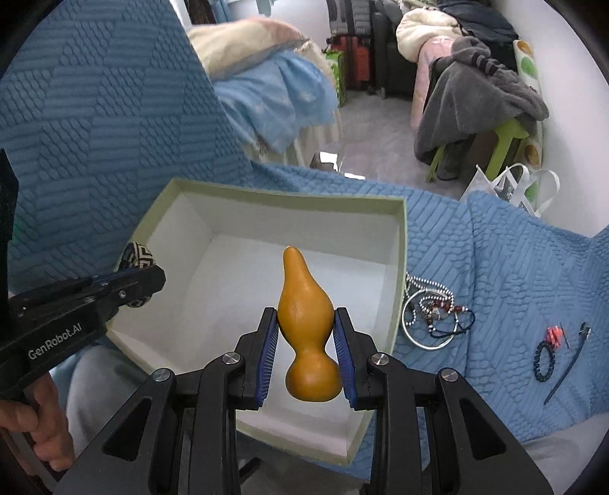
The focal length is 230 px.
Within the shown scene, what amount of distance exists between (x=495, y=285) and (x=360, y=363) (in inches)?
9.87

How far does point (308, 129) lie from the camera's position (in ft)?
2.16

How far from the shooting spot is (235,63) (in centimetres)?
29.1

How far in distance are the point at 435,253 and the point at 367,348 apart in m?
0.21

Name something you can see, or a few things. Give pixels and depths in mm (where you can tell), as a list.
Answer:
- dark hairpin (567, 369)
- blue quilted cover (513, 266)
- green stool (506, 140)
- bangle (430, 312)
- pink charm (554, 336)
- orange gourd-shaped pendant (304, 324): 104 mm

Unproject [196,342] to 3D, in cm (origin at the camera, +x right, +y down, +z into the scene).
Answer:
(-12.2, 10.3, 23.8)

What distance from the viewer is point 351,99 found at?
4.098 ft

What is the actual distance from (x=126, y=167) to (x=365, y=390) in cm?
26.9

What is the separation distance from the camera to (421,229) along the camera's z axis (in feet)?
0.87

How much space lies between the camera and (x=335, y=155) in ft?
3.26

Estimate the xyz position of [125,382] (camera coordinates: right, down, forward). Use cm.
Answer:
(-19.8, 14.2, 17.4)

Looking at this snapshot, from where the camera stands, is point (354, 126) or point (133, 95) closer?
point (133, 95)

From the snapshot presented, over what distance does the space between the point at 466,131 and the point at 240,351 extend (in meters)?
0.75

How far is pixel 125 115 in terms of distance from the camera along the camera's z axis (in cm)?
15.7

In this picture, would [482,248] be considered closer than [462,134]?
Yes

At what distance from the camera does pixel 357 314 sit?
22.9cm

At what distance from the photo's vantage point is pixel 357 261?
255 millimetres

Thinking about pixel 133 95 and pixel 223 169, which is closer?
pixel 133 95
